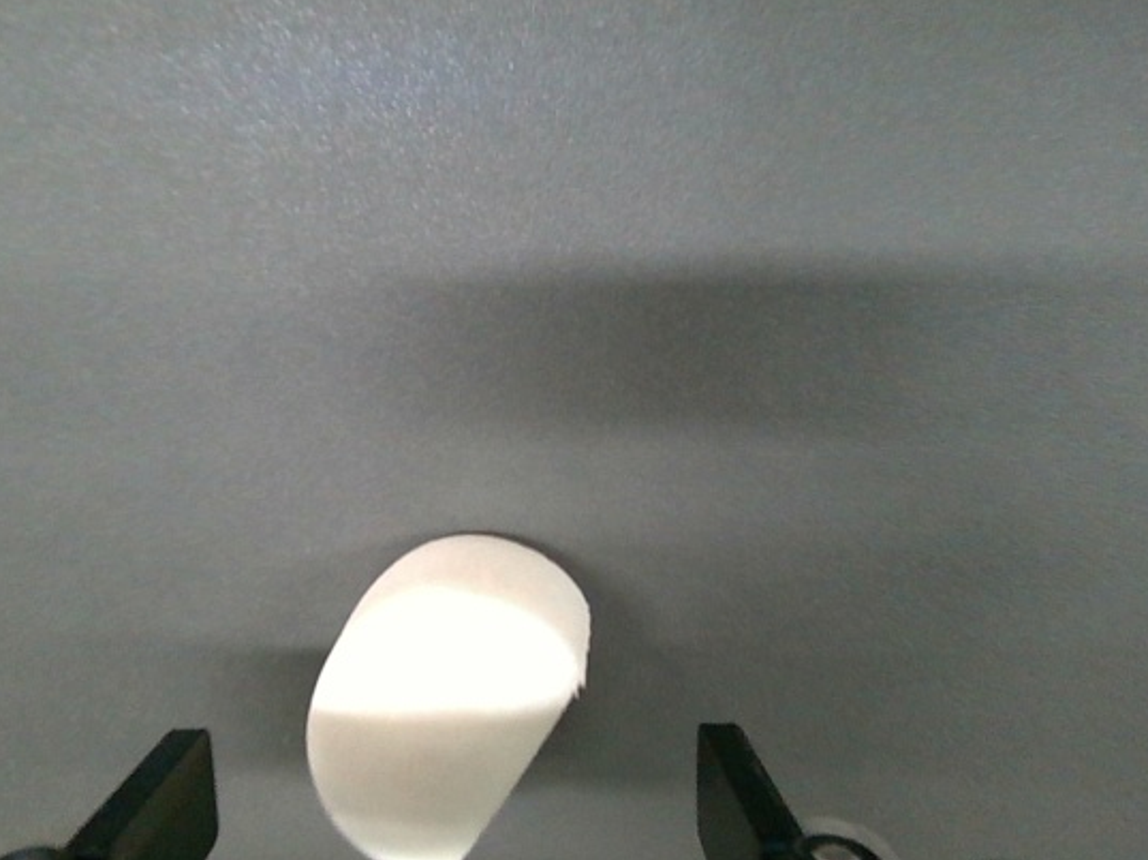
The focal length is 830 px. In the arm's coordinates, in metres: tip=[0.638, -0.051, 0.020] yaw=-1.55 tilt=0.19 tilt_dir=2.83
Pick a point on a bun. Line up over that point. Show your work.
Bun: at (445, 698)
Spot straight below the gripper: (459, 780)
Error right in the picture ≈ 0.000 m
Error up in the picture ≈ 0.025 m
Picture right, in the arm's axes = (cos(yaw), sin(yaw)) = (cos(-1.55), sin(-1.55)) = (0.021, -1.000)
Picture up, in the arm's axes = (-sin(yaw), cos(yaw)) = (1.000, 0.021)
Move = error right × picture right + error up × picture up = 0.000 × (0.021, -1.000) + 0.025 × (1.000, 0.021) = (0.025, 0.001) m
Target = tip + move = (0.638, -0.051) + (0.025, 0.001) = (0.663, -0.050) m
Distance to move = √(0.025² + 0.001²) = 0.025 m
Already lined up (within 0.02 m)? 0.025 ≥ 0.02, so no
